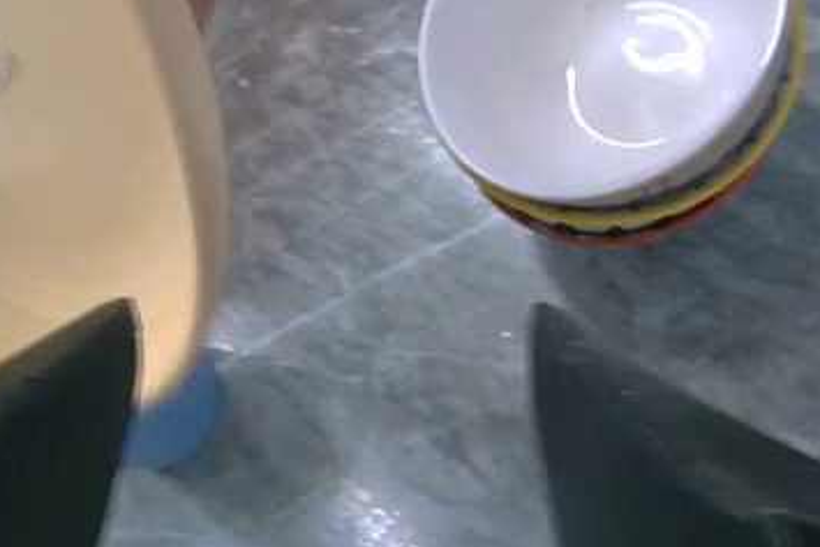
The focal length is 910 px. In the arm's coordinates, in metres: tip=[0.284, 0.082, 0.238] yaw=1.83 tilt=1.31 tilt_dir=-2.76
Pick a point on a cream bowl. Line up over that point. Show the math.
Cream bowl: pixel (610, 12)
Where the gripper would land: (606, 482)
Error right in the picture ≈ 0.031 m
Error up in the picture ≈ 0.153 m
Picture right, in the arm's axes = (cos(yaw), sin(yaw)) = (cos(1.83), sin(1.83)) = (-0.256, 0.967)
Picture up, in the arm's axes = (-sin(yaw), cos(yaw)) = (-0.967, -0.256)
Move = error right * picture right + error up * picture up = 0.031 * (-0.256, 0.967) + 0.153 * (-0.967, -0.256) = (-0.156, -0.009) m
Goal = tip + move = (0.284, 0.082) + (-0.156, -0.009) = (0.128, 0.073) m
Length of the move = sqrt((-0.156)^2 + (-0.009)^2) = 0.156 m
Lined up before moving (within 0.02 m)? 0.156 >= 0.02, so no
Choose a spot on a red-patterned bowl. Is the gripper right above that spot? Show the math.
Red-patterned bowl: pixel (599, 236)
Where the gripper would land: (606, 482)
Error right in the picture ≈ 0.016 m
Error up in the picture ≈ 0.075 m
Picture right, in the arm's axes = (cos(yaw), sin(yaw)) = (cos(1.83), sin(1.83)) = (-0.256, 0.967)
Picture up, in the arm's axes = (-sin(yaw), cos(yaw)) = (-0.967, -0.256)
Move = error right * picture right + error up * picture up = 0.016 * (-0.256, 0.967) + 0.075 * (-0.967, -0.256) = (-0.077, -0.004) m
Goal = tip + move = (0.284, 0.082) + (-0.077, -0.004) = (0.207, 0.078) m
Length of the move = sqrt((-0.077)^2 + (-0.004)^2) = 0.077 m
Lined up (within 0.02 m)? 0.077 >= 0.02, so no
